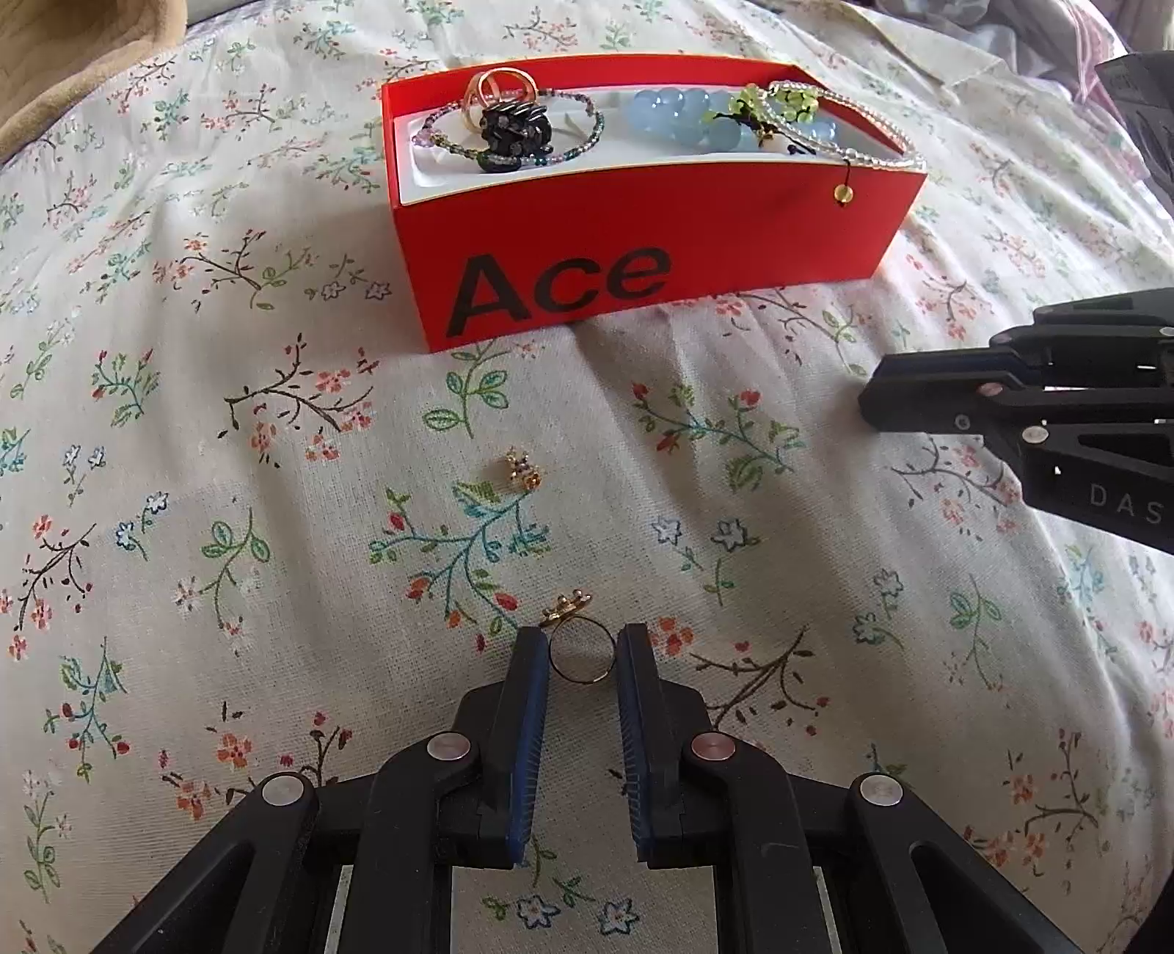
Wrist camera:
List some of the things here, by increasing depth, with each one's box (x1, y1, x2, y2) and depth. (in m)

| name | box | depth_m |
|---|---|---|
| black hair clip | [479, 101, 553, 159] | 0.136 |
| red box | [382, 54, 925, 352] | 0.136 |
| beaded bracelet | [412, 89, 604, 172] | 0.136 |
| beaded bracelet | [743, 81, 925, 170] | 0.141 |
| small gold earring | [506, 448, 542, 491] | 0.144 |

